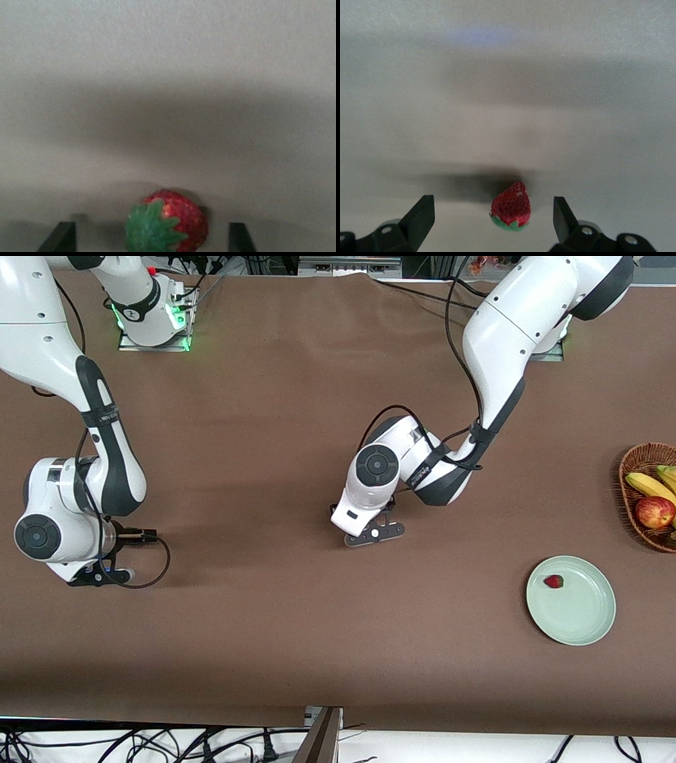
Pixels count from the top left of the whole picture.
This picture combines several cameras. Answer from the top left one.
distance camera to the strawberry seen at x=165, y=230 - 5 inches.
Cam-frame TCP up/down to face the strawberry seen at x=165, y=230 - Up.
